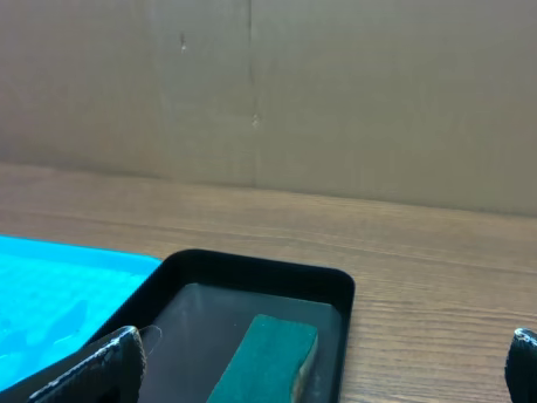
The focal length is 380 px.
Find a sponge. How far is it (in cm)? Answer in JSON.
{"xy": [254, 396], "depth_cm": 25.1}
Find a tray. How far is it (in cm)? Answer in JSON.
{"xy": [200, 299], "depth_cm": 38.0}
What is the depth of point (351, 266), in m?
0.454
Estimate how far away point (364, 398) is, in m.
0.292
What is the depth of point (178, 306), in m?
0.369
